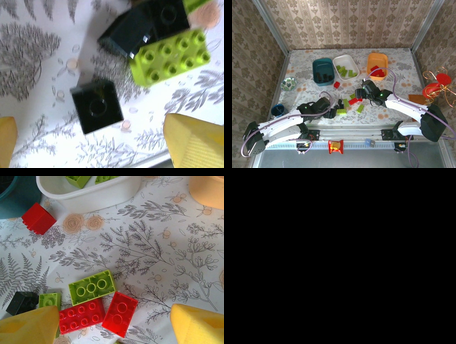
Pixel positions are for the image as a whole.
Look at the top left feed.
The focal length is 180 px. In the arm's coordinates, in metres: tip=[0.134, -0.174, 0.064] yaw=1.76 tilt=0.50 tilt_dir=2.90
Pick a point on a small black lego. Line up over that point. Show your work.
Small black lego: pixel (97, 106)
Spot straight below the gripper: (79, 107)
Gap right in the image ~ 0.012 m
Gap up in the image ~ 0.001 m
Image right, in the arm's axes = (cos(yaw), sin(yaw)) = (cos(1.76), sin(1.76)) = (-0.188, 0.982)
Image up, in the arm's axes = (-sin(yaw), cos(yaw)) = (-0.982, -0.188)
Move = gap right * image right + gap up * image up = 0.012 * (-0.188, 0.982) + 0.001 * (-0.982, -0.188) = (-0.003, 0.012) m
Goal = tip + move = (0.134, -0.174) + (-0.003, 0.012) = (0.131, -0.162) m
Distance to move = sqrt((-0.003)**2 + 0.012**2) = 0.012 m
Already lined up (within 0.02 m)? 0.012 < 0.02, so yes
